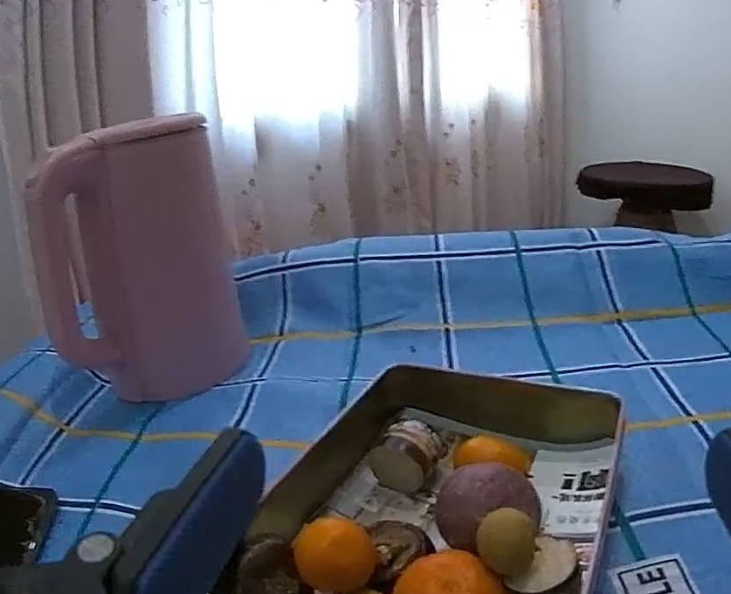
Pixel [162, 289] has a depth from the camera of 39 centimetres.
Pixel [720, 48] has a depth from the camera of 188 centimetres.
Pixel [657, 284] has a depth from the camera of 44 centimetres.
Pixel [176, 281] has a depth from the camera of 40 centimetres.
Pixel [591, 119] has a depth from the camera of 238 centimetres.
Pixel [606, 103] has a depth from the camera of 231 centimetres.
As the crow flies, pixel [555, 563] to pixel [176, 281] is 33 centimetres.
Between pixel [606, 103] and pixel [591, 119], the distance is 11 centimetres.
